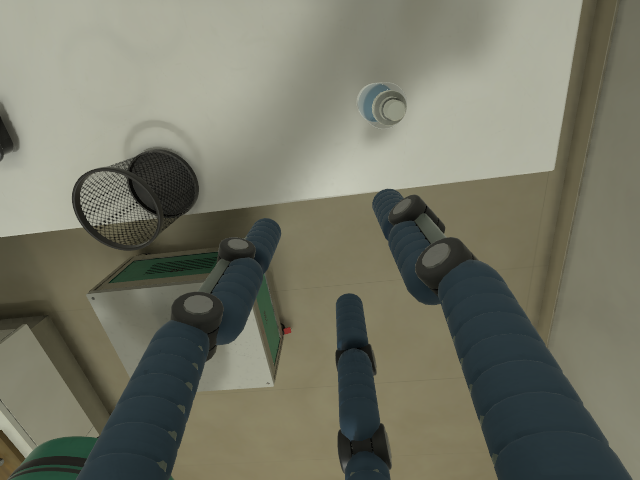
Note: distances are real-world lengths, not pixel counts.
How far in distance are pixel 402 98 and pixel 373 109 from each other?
2.2 cm

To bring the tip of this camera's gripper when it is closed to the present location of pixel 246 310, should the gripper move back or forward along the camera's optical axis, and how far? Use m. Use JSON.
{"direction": "back", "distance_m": 0.058}

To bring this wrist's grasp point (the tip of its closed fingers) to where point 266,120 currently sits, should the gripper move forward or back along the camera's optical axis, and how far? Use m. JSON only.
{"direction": "forward", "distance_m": 0.189}

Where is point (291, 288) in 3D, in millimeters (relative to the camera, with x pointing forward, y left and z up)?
(1406, 124, -210)

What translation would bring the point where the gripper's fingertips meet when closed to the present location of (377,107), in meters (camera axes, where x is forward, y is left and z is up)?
(0.072, -0.035, 0.108)

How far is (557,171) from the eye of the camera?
3.771 feet

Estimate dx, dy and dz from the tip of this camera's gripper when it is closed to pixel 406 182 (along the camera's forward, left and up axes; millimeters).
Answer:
(212, -94, 77)

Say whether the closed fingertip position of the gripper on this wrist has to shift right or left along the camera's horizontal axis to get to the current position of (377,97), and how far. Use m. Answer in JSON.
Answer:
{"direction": "right", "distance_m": 0.035}

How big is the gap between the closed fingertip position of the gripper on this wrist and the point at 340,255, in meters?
1.165

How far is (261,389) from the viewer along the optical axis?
1682mm

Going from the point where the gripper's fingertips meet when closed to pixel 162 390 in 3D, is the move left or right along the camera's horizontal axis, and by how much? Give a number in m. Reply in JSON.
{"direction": "left", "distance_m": 0.042}

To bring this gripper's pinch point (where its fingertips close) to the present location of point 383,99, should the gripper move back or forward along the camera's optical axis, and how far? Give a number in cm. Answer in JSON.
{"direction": "forward", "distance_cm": 7.0}

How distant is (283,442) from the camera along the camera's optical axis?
1.861m

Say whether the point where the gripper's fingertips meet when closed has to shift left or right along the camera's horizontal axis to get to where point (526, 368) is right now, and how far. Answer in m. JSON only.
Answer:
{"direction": "right", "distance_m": 0.026}

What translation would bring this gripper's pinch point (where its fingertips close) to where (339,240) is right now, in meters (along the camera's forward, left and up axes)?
(1.132, -0.071, 0.008)

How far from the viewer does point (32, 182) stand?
1.303 feet

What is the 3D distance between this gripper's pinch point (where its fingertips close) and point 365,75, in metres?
0.248

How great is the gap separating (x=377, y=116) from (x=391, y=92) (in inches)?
0.73

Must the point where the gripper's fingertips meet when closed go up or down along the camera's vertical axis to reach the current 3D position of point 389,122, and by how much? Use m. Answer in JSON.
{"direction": "up", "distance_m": 0.098}
